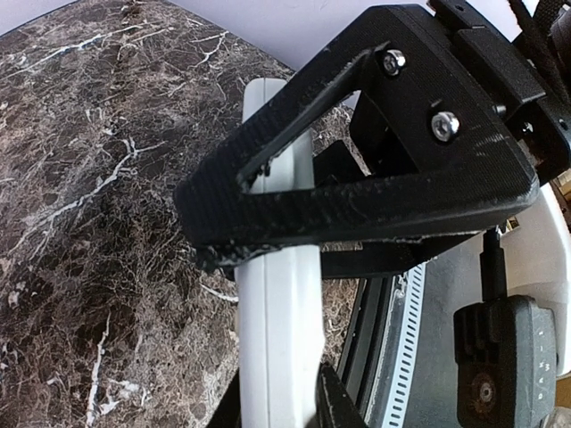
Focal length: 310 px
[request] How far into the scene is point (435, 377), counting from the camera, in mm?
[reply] Roughly 369 mm.
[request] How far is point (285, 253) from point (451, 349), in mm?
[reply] Looks like 489 mm.
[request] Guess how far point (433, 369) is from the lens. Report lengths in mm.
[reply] The depth is 374 mm.
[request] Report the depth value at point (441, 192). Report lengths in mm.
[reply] Roughly 57 mm.
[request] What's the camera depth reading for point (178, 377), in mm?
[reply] I'd estimate 243 mm.
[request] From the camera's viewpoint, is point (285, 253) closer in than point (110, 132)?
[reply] Yes.
